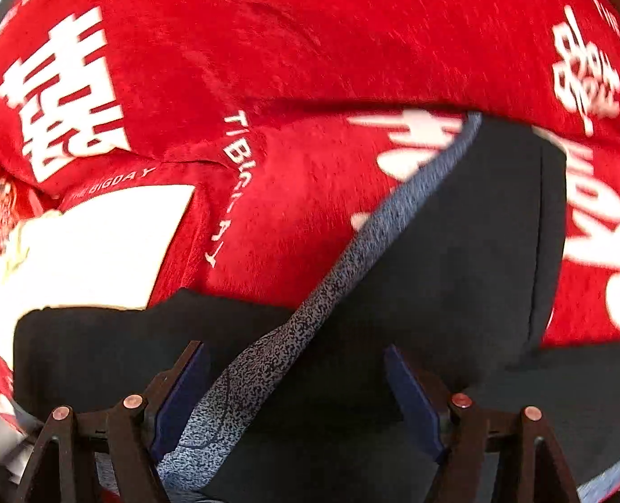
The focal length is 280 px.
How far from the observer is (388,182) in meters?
0.270

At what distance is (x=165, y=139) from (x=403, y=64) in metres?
0.368

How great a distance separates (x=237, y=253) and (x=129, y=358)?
0.148 metres

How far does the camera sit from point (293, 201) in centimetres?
28.2

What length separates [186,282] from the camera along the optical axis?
266mm

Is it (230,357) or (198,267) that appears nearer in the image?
(230,357)

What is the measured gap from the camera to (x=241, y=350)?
0.582ft

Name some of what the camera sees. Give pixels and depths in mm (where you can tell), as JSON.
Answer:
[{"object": "red cloth", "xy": [303, 57], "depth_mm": 285}, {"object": "blue speckled band", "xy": [348, 263]}, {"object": "pants", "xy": [461, 245]}]

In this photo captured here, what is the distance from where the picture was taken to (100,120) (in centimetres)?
32.6

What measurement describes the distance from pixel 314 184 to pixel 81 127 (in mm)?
431

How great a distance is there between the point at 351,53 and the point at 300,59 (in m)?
0.064

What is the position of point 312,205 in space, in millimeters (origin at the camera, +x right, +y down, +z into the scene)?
(2, -45, 272)

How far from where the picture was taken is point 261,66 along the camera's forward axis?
0.303 m

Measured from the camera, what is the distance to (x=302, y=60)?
28.8 centimetres

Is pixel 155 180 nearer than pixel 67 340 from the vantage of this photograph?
No

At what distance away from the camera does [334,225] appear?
251 mm

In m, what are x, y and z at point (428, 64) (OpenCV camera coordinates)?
(0.148, -0.233, 0.261)
